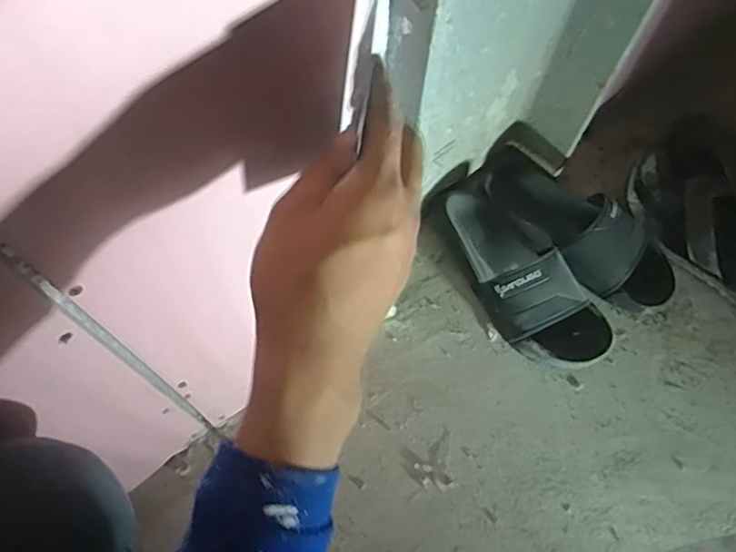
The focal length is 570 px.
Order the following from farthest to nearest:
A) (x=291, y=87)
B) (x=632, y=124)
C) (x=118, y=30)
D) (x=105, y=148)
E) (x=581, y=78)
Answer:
(x=632, y=124)
(x=581, y=78)
(x=291, y=87)
(x=105, y=148)
(x=118, y=30)

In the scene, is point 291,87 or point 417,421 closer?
point 291,87

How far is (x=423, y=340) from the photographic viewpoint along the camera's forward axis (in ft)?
2.271

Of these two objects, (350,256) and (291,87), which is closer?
(350,256)

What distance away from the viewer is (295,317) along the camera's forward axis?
23.9 centimetres

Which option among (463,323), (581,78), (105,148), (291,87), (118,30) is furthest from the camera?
(463,323)

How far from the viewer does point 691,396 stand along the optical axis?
2.207 ft

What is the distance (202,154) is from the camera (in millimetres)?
315

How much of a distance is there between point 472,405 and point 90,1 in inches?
22.28

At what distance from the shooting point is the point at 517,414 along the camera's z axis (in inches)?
25.94

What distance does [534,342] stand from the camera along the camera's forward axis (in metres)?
0.662

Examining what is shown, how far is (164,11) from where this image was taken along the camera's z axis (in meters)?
0.225

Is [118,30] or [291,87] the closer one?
[118,30]

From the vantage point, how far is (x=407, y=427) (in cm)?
65.0

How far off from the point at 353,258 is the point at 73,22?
0.444 ft

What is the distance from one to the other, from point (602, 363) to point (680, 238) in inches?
7.88

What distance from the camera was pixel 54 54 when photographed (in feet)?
0.677

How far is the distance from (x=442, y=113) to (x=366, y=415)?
0.345 metres

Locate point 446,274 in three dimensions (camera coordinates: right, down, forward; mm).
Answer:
(101, -2, 733)

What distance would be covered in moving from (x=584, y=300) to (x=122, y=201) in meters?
0.541

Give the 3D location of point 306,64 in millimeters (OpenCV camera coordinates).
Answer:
(-34, -117, 314)

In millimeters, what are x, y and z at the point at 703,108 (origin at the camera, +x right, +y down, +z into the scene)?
(497, -248, 841)

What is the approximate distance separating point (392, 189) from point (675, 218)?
2.079ft
